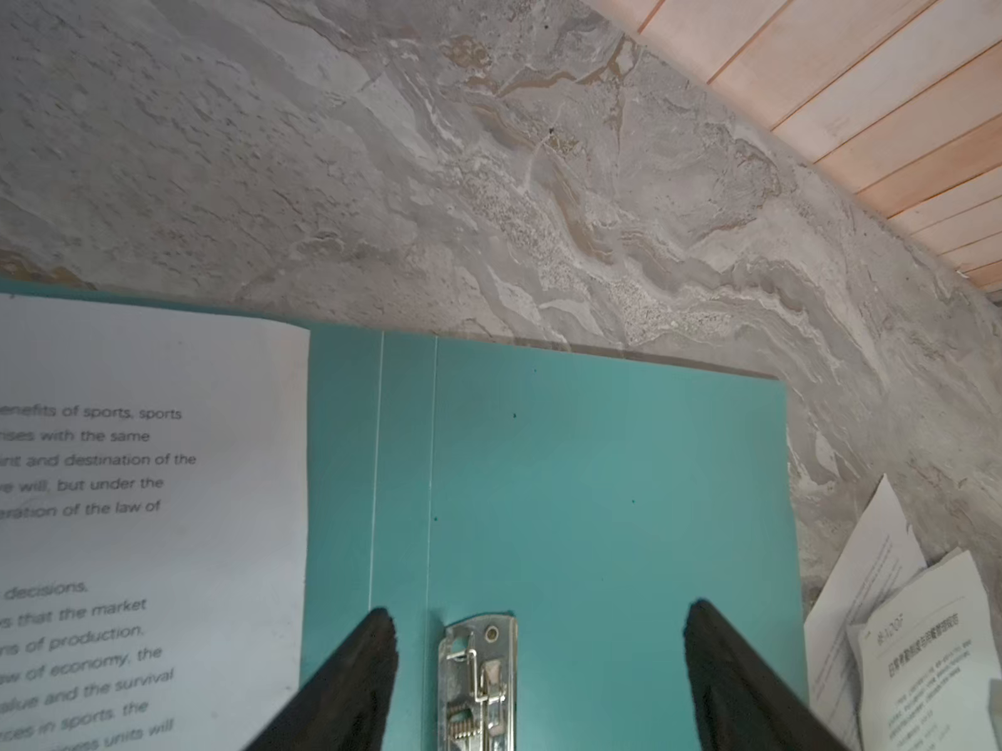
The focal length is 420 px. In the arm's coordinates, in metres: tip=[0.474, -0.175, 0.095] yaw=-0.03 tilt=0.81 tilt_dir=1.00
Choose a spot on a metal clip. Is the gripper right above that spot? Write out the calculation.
Metal clip: at (478, 648)
Spot straight below the gripper: (437, 567)
Offset right in the picture: about 0.018 m
Offset up in the picture: about -0.029 m
Picture right, in the arm's axes = (cos(yaw), sin(yaw)) = (cos(-0.03), sin(-0.03)) = (1.000, -0.030)
Picture up, in the arm's axes = (-sin(yaw), cos(yaw)) = (0.030, 1.000)
Move = offset right * picture right + offset up * picture up = 0.018 * (1.000, -0.030) + (-0.029) * (0.030, 1.000) = (0.017, -0.030) m
New position = tip + move = (0.474, -0.175) + (0.017, -0.030) = (0.491, -0.205) m
Length of the move = sqrt(0.017^2 + (-0.030)^2) = 0.034 m
Lined up (within 0.02 m)? 0.034 >= 0.02, so no
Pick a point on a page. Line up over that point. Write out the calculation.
Page: at (128, 418)
Spot straight below the gripper: (437, 567)
Offset right in the picture: about -0.095 m
Offset up in the picture: about 0.048 m
Picture right, in the arm's axes = (cos(yaw), sin(yaw)) = (cos(-0.03), sin(-0.03)) = (1.000, -0.030)
Picture up, in the arm's axes = (-sin(yaw), cos(yaw)) = (0.030, 1.000)
Move = offset right * picture right + offset up * picture up = -0.095 * (1.000, -0.030) + 0.048 * (0.030, 1.000) = (-0.094, 0.051) m
New position = tip + move = (0.474, -0.175) + (-0.094, 0.051) = (0.380, -0.124) m
Length of the move = sqrt((-0.094)^2 + 0.051^2) = 0.107 m
Lined up already (within 0.02 m)? 0.107 >= 0.02, so no
